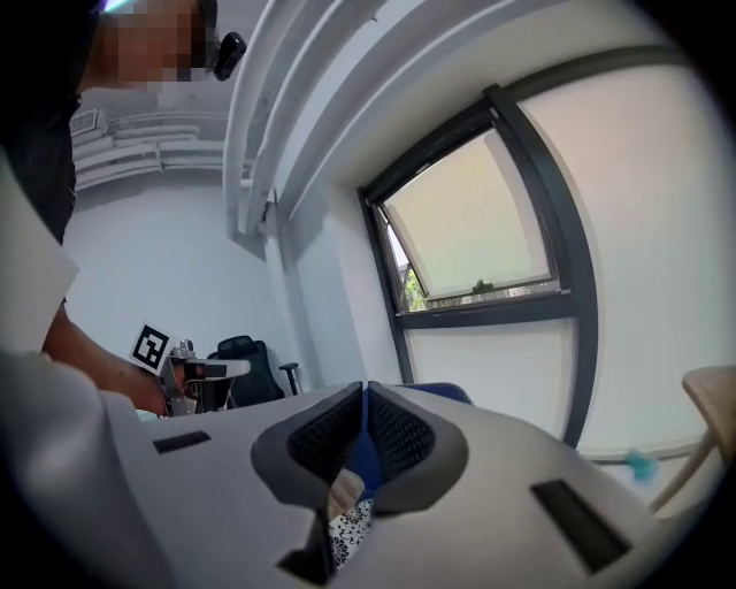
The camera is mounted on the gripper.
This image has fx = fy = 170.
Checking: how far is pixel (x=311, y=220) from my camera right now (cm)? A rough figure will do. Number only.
104
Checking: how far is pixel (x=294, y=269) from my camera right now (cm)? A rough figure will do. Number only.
140
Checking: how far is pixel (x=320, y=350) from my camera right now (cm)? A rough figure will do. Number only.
126
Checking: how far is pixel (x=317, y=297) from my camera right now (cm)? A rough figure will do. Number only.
112
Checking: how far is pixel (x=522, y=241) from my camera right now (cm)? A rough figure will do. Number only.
63
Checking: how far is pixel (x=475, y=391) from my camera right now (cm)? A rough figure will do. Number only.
74
